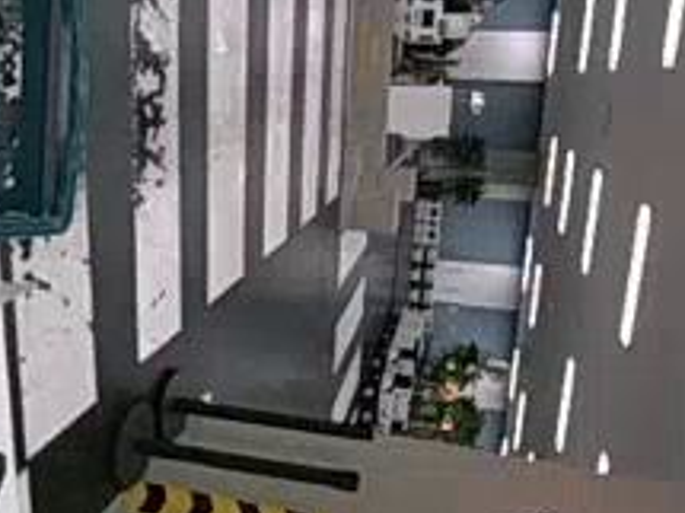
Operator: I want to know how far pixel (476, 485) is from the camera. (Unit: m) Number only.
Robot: 2.89
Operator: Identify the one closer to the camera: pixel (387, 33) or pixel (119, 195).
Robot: pixel (119, 195)
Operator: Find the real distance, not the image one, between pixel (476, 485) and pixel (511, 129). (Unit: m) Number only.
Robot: 13.26
